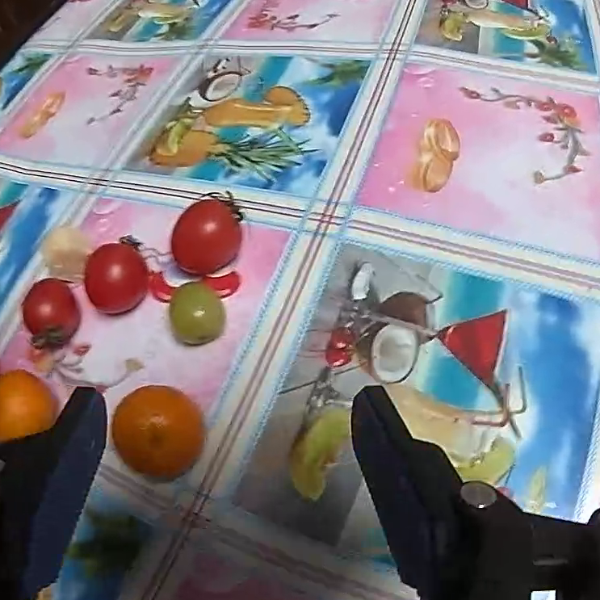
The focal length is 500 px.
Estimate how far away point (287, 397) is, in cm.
18.4
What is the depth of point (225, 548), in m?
0.159
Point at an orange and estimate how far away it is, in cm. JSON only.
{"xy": [157, 426], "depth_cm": 16.4}
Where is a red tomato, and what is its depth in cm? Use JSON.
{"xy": [50, 310], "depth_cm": 21.5}
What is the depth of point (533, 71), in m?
0.237
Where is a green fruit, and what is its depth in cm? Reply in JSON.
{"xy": [198, 317], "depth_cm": 19.6}
